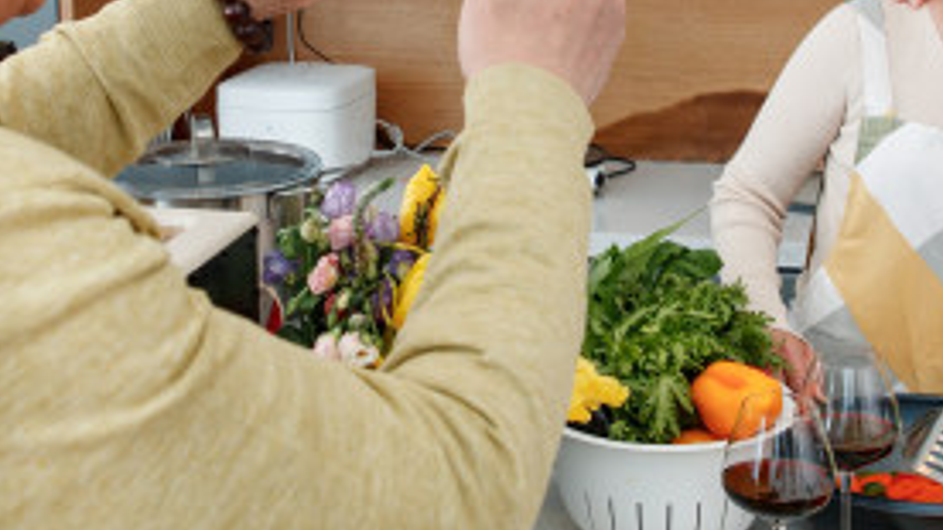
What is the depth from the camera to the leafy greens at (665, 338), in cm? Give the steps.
Edges: (664, 234), (664, 444)
Real size parallel to the image plane ≈ 16.4 cm
Size in pixels = 444 - 234 = 210 px
Focal length ≈ 1960 px
Distance from the camera = focal length · real size / size in pixels = 1960 · 16.4 / 210 = 153.1 cm
